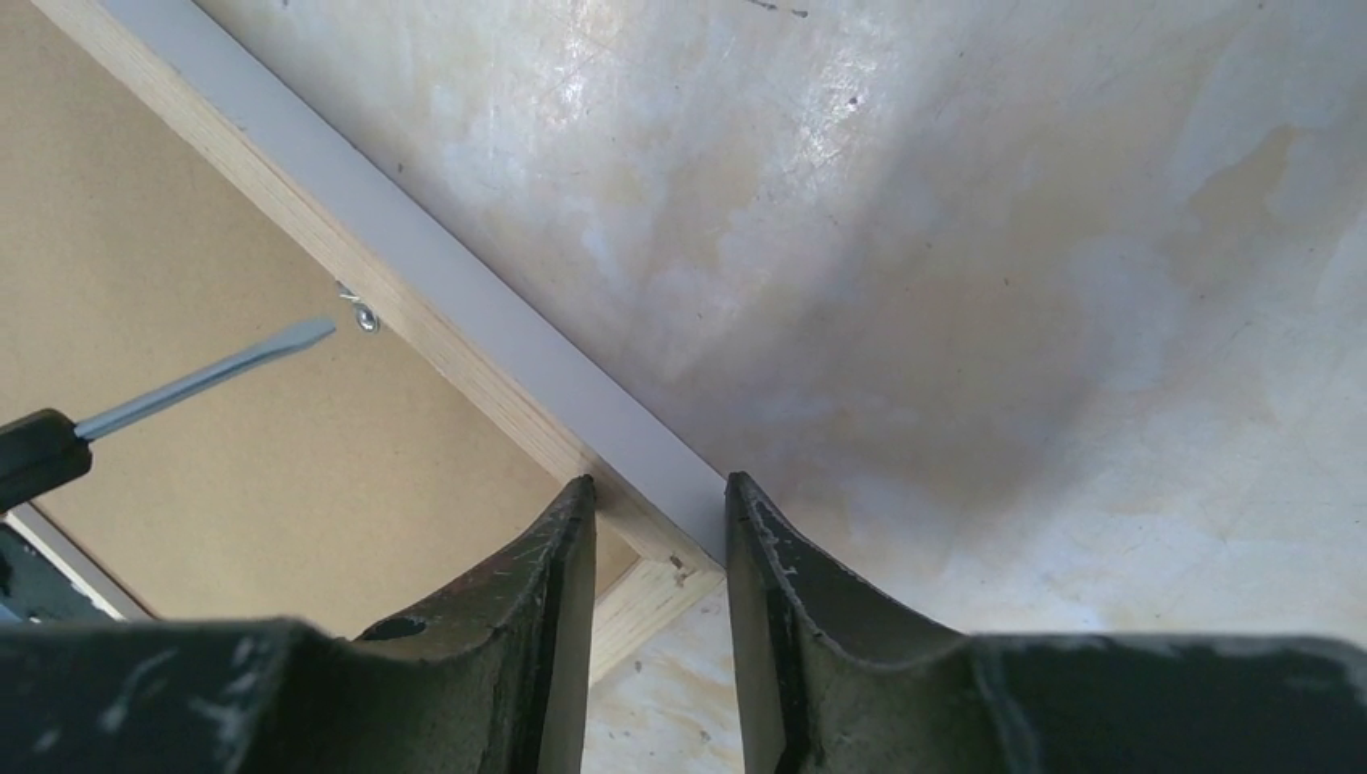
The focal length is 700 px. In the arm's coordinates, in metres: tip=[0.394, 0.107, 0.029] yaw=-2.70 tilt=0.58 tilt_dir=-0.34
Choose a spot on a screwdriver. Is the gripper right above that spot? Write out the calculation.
Screwdriver: at (44, 442)
Going straight down, the gripper lands at: (665, 487)
Gap right in the picture ~ -0.084 m
Gap up in the picture ~ 0.024 m
Picture right, in the arm's axes = (cos(yaw), sin(yaw)) = (cos(-2.70), sin(-2.70)) = (-0.904, -0.427)
Picture up, in the arm's axes = (-sin(yaw), cos(yaw)) = (0.427, -0.904)
Move = gap right * picture right + gap up * picture up = -0.084 * (-0.904, -0.427) + 0.024 * (0.427, -0.904) = (0.086, 0.014) m
Goal = tip + move = (0.394, 0.107) + (0.086, 0.014) = (0.480, 0.121) m
Distance to move = sqrt(0.086**2 + 0.014**2) = 0.087 m
Lined up (within 0.02 m)? 0.087 >= 0.02, so no
